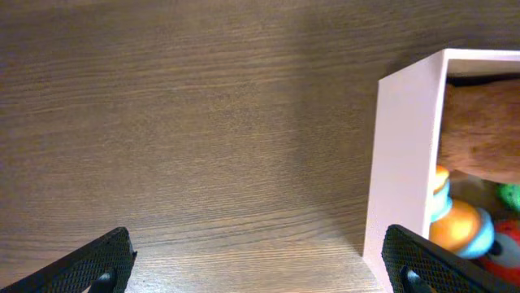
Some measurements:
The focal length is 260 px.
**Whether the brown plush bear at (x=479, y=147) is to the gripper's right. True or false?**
true

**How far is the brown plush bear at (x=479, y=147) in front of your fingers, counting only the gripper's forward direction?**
About 4.0 inches, forward only.

